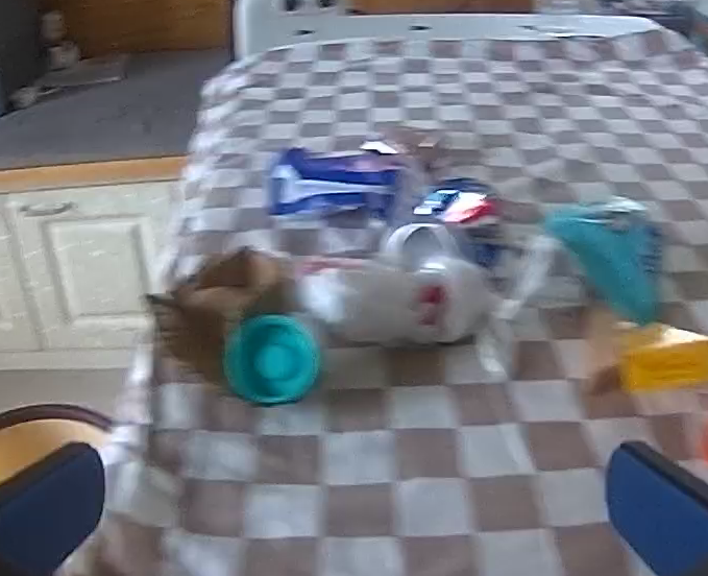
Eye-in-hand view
[request] Which of the spot at pixel <406, 317> and the spot at pixel <590, 36> is the camera farther from?
[reply] the spot at pixel <590, 36>
[request] Which of the spot at pixel <537, 188> and the spot at pixel <668, 24> is the camera farther from?
[reply] the spot at pixel <668, 24>
[request] Which of the spot at pixel <413, 343> and the spot at pixel <455, 115> is the camera farther from?
[reply] the spot at pixel <455, 115>
[request] At what distance from the camera does the spot at pixel <600, 313> appear? Roughly is fine.
[reply] 0.50m
[request] Checking: how far is the spot at pixel <600, 313> from the spot at pixel <668, 24>? Roughly is fine.
[reply] 1.23m
[request] Kindly provide the distance between the spot at pixel <406, 317> and the spot at pixel <413, 343>. Roughly is fine.
[reply] 0.03m
[request] How far apart are the spot at pixel <590, 36> and the spot at pixel <455, 115> in real space, point to point? Roughly is fine.
[reply] 0.37m
